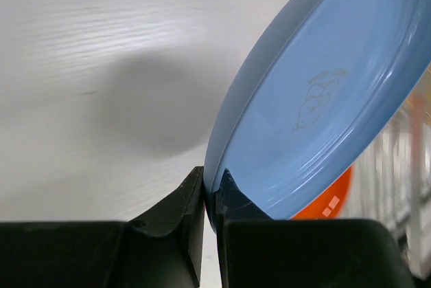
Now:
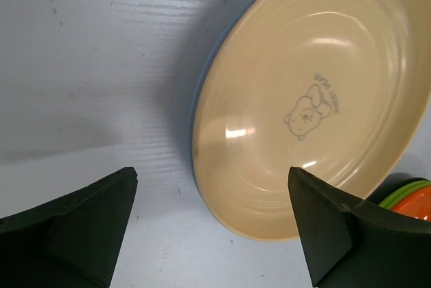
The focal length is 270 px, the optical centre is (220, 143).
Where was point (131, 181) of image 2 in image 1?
on the gripper
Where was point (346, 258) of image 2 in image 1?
on the gripper
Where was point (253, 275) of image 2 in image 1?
hidden
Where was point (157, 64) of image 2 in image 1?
[19, 96]
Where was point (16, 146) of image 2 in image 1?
out of view
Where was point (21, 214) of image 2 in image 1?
on the gripper
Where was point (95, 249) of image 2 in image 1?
on the gripper
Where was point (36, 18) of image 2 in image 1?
out of view
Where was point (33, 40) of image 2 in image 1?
out of view
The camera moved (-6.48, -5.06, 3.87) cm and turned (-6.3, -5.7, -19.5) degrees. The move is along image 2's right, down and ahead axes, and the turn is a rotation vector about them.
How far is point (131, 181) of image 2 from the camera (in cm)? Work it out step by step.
In image 1: it moves with the camera, so can't triangulate
Estimated depth ≈ 14.1 cm
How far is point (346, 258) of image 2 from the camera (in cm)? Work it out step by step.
In image 1: it moves with the camera, so can't triangulate
Estimated depth ≈ 8.0 cm
